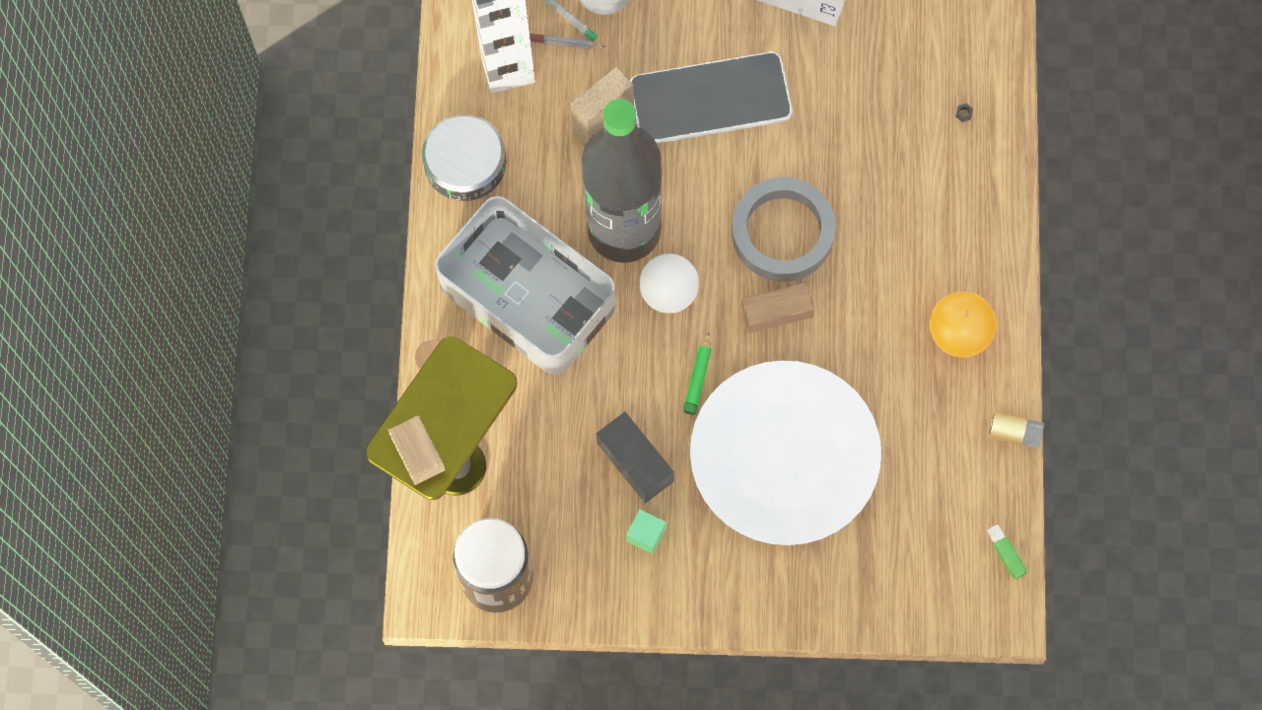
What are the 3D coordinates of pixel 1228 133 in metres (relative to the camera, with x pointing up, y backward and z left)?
(0.314, -3.632, -0.849)

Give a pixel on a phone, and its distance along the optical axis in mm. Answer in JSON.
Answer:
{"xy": [712, 98], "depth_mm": 2648}

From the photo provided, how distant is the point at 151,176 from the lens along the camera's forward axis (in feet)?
9.708

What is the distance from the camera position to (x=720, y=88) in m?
2.651

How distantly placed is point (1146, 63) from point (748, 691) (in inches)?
42.33

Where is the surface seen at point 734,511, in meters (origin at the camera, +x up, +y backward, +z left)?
(-0.153, -2.509, -0.101)

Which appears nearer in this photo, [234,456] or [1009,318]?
[1009,318]

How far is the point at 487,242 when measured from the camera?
2.609 metres

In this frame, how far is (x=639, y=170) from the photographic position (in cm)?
240.6

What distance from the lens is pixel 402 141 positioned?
143.46 inches

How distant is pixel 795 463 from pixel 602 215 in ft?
1.026

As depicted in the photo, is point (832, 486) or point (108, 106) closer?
point (832, 486)

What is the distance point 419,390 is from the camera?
237.4 cm

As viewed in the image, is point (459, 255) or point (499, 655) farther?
point (499, 655)

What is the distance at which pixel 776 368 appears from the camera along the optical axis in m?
2.547

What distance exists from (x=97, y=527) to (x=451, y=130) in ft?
1.897

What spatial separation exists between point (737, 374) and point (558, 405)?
183 millimetres

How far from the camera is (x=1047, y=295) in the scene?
11.691 ft
